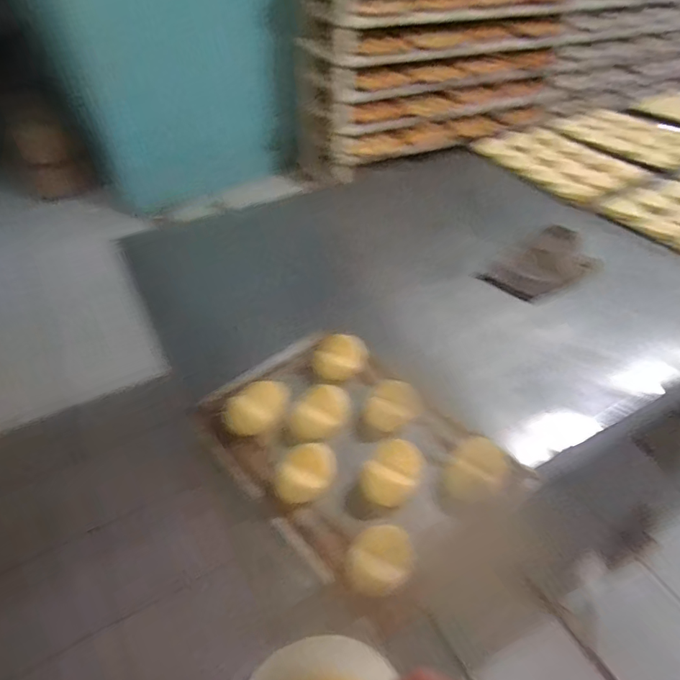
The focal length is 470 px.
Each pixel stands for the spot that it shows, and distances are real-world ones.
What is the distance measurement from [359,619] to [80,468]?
1.446 meters

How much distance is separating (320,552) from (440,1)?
2.658 metres

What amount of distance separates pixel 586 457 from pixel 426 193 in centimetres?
109.6

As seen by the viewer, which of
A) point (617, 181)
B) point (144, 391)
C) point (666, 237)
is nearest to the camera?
point (666, 237)

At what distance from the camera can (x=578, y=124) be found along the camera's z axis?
5.876 feet

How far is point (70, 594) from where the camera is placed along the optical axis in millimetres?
1436

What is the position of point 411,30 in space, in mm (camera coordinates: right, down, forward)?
(357, -1527, 2402)

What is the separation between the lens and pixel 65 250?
252.2 centimetres

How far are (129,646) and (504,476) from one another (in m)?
1.321

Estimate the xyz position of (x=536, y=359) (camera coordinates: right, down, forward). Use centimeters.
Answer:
(36.4, 3.7, 87.5)

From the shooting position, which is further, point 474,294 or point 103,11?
point 103,11

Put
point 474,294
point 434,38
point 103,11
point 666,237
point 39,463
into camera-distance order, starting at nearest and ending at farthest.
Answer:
1. point 474,294
2. point 666,237
3. point 39,463
4. point 103,11
5. point 434,38

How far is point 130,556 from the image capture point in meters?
1.550

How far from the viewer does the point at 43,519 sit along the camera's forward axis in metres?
1.540

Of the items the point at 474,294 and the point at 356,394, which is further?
the point at 474,294

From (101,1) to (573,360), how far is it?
255.0 centimetres

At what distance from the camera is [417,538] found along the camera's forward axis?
668mm

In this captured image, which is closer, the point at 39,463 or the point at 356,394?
the point at 356,394

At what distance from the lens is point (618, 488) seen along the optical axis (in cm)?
147.4

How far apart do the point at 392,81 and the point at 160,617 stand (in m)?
2.597

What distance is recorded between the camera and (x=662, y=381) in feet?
2.717

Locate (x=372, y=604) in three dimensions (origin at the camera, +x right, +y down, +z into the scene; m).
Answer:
(0.040, 0.326, 0.570)

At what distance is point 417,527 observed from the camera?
0.669 meters
